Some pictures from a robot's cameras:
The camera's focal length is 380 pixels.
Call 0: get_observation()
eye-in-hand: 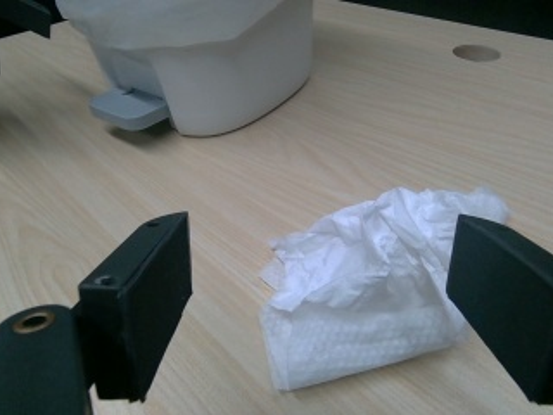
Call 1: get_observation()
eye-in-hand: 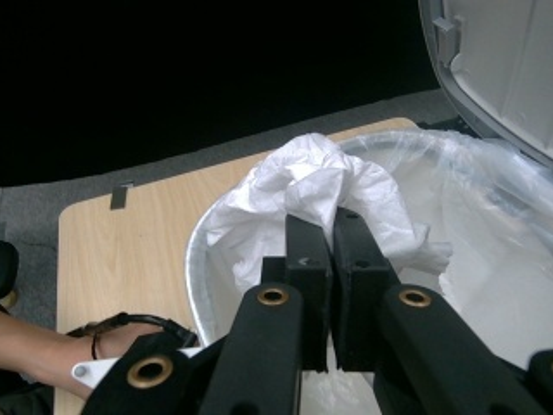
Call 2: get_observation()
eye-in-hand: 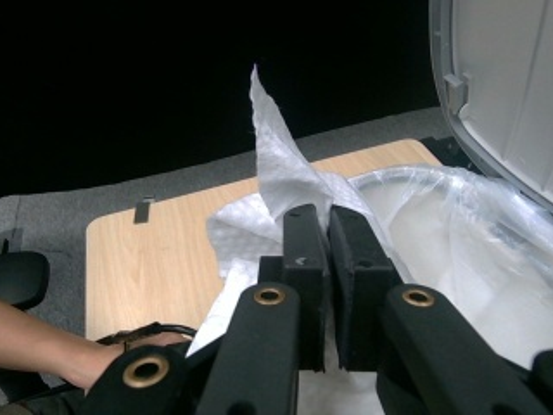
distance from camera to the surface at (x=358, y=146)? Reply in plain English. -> 60.5in.
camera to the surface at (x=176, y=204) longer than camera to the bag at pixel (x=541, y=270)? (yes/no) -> Yes.
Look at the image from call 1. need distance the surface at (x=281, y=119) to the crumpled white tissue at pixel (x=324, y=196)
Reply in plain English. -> 54.8in or so.
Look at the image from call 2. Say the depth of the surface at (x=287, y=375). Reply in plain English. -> It's 2.1in away.
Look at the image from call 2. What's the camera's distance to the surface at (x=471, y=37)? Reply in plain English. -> The surface at (x=471, y=37) sits about 8.8in away.
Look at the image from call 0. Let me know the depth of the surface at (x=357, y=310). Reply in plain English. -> The depth is 6.3in.
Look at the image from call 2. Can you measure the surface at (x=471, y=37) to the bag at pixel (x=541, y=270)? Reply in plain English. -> About 6.0in, straight-line.
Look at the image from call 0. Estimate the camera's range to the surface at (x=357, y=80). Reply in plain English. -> The camera is 14.8in from the surface at (x=357, y=80).
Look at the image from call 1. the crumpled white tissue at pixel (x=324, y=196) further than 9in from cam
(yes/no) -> No.
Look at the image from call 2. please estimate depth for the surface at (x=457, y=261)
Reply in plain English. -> Somewhere near 11.7in.
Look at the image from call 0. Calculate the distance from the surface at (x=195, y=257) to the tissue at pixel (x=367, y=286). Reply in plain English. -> Approximately 4.2in.
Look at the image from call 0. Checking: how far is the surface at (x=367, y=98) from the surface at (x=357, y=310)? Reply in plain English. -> Roughly 9.5in.
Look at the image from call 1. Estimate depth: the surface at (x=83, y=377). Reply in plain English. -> 9.3in, roughly.
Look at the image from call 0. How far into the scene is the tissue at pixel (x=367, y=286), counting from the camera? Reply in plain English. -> Approximately 6.2in.
